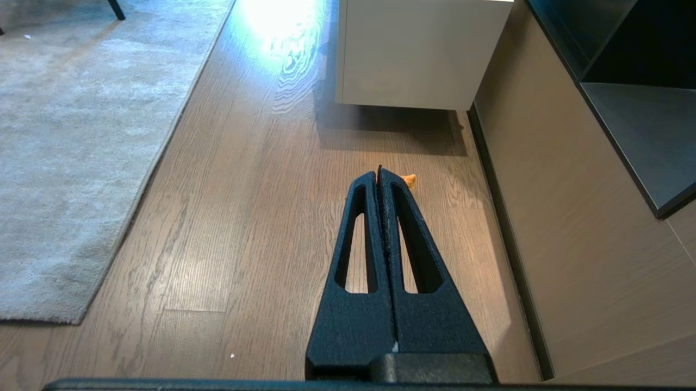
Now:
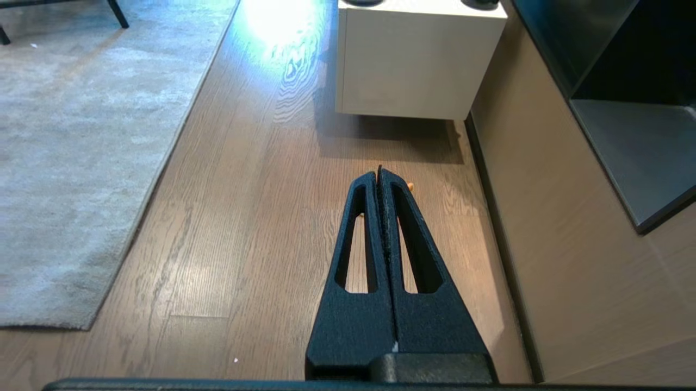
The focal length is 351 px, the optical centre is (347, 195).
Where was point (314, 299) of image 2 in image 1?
[313, 293]
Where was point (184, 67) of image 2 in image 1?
[180, 58]
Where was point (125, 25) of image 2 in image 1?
[121, 17]
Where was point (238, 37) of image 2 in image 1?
[236, 29]
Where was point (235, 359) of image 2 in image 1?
[231, 355]
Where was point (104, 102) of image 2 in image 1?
[98, 93]
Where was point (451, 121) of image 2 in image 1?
[454, 112]
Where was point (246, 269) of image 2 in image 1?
[243, 261]
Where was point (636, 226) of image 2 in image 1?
[655, 210]
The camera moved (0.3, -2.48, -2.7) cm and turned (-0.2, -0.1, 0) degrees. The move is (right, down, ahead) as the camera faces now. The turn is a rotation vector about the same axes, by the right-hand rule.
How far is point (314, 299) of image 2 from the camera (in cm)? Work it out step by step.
Same point in image 1: (313, 293)
Lens distortion: small
With the camera's turn undone = (313, 293) rotated by (0.2, 0.1, 0) degrees = (314, 292)
Shift in y = 292 - 299 = -7 px, too small to triangulate
Estimated depth ~ 78.5 cm
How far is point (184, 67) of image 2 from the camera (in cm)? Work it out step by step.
Same point in image 1: (180, 58)
Lens distortion: small
With the camera's turn undone = (180, 58) rotated by (0.2, 0.1, 0) degrees = (181, 57)
Shift in y = 57 - 67 = -10 px
Pixels from centre = 57 - 195 = -138 px
Depth = (focal length * move down - pixels from centre * move ahead) / shift = (351 * (-2.48) - (-138) * (-2.7)) / (-10) = (-870.48 - 372.6) / (-10) = -1243.08 / (-10) = 124.3 cm
